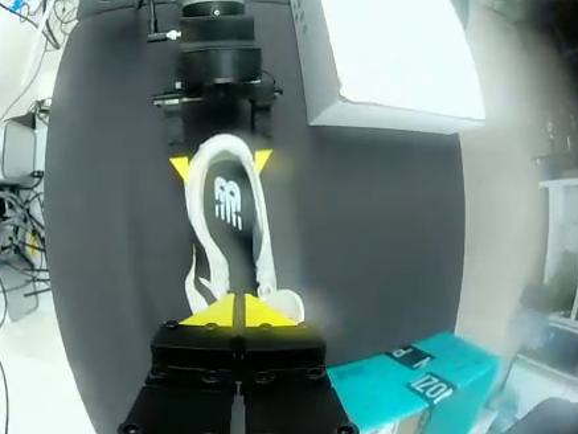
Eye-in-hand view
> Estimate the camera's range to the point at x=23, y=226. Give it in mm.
719 mm
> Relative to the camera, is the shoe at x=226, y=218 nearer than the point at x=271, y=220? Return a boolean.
true
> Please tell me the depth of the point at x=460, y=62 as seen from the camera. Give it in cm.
33.7 cm
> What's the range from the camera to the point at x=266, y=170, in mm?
363 mm
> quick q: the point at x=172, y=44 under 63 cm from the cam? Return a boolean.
true
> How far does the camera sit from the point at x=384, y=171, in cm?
40.7 cm
